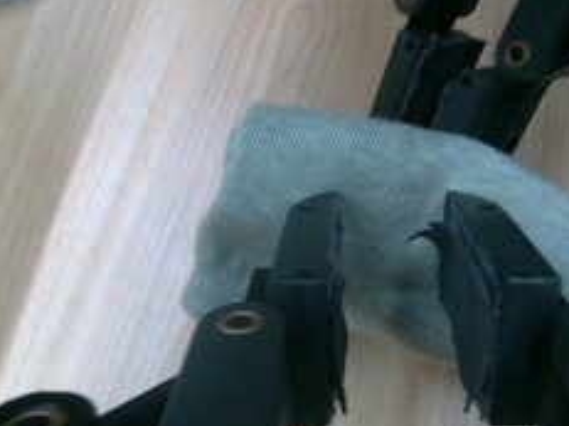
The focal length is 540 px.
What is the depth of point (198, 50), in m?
0.18
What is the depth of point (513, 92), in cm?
10.9
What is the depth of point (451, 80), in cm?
12.6
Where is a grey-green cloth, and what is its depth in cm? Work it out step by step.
Pixel: (301, 153)
Edges: (396, 342), (436, 134)
Size in the image = sqrt((436 - 396)^2 + (342 - 134)^2) = 212 px
Real size: about 3.9 cm
Distance from the camera = focal length * real size / size in the image = 540 * 3.9 / 212 = 9.9 cm
